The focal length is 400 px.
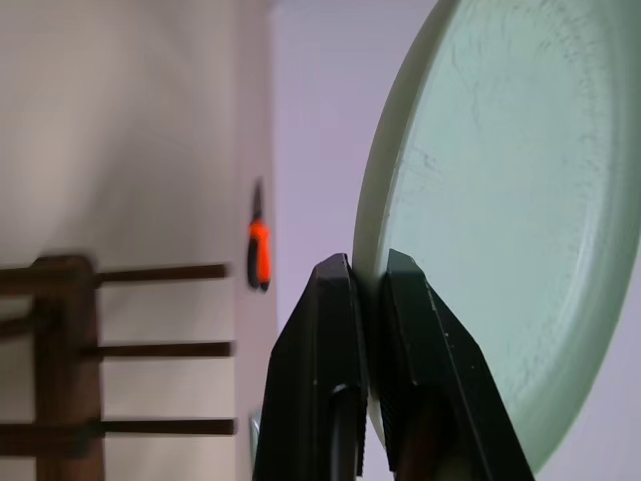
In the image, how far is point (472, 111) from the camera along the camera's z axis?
12.1 cm

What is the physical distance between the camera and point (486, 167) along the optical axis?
13.2 cm

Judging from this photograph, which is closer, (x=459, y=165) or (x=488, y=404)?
(x=488, y=404)

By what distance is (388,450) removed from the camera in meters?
0.07

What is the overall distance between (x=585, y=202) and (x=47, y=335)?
271mm

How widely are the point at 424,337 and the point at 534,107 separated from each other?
4.65 inches

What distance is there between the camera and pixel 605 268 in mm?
201

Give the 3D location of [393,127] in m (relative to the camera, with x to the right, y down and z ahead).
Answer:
(0.015, -0.022, 0.076)

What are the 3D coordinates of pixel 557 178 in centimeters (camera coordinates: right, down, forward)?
(10.4, -2.6, 16.8)

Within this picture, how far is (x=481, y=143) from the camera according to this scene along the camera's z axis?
0.13 meters

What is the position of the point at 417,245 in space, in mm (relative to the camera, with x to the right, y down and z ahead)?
(30, 1, 115)

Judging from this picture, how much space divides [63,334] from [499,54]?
0.735 feet

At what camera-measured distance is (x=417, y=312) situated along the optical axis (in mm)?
70

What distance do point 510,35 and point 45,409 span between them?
25.4 centimetres

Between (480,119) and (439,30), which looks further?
(480,119)

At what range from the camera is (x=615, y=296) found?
0.670 feet

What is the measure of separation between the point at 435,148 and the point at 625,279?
16.5cm

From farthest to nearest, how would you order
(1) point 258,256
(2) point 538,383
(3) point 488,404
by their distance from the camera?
(1) point 258,256
(2) point 538,383
(3) point 488,404

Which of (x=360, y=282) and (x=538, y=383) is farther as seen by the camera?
(x=538, y=383)

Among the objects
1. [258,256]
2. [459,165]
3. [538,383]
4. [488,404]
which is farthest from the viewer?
[258,256]

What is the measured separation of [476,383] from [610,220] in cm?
18.7

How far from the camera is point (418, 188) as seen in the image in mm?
111

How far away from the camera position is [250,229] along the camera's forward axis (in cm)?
56.0
